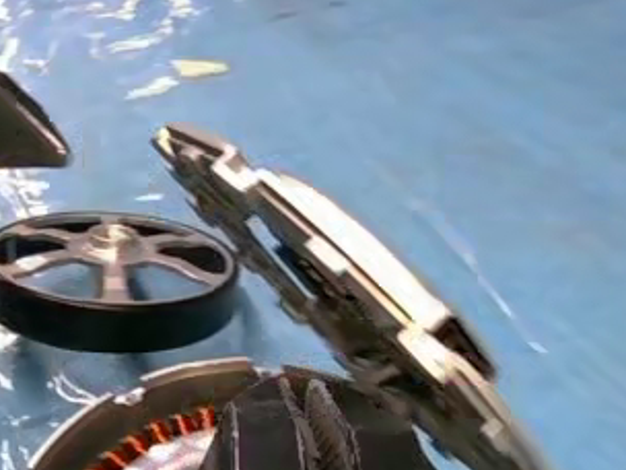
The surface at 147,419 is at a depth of 18.7 cm.
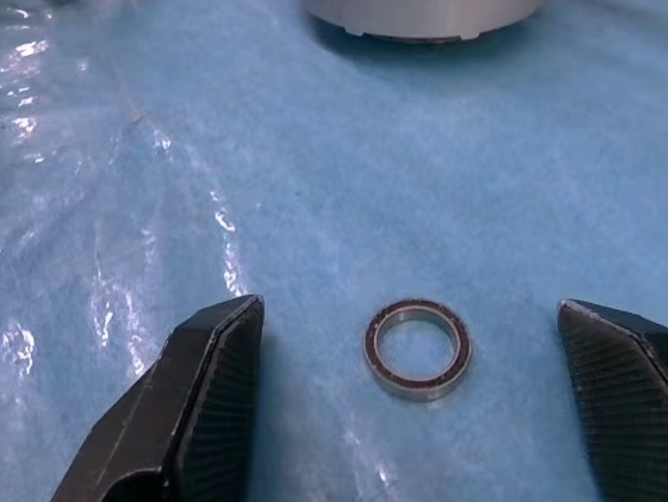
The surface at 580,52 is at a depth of 17.0 cm.
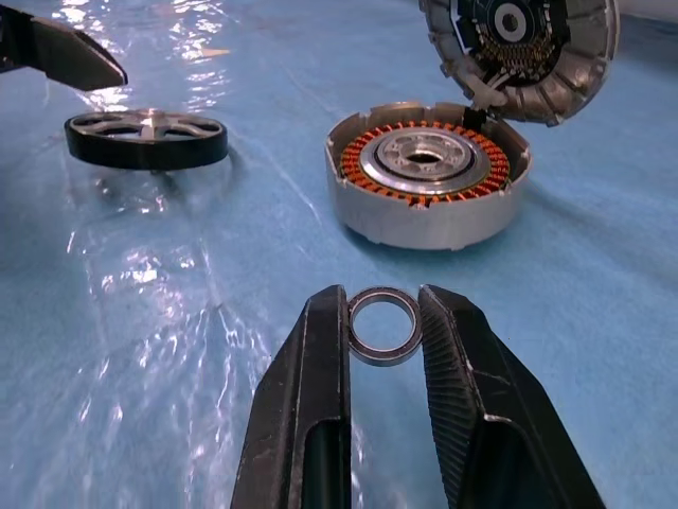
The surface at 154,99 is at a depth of 32.7 cm.
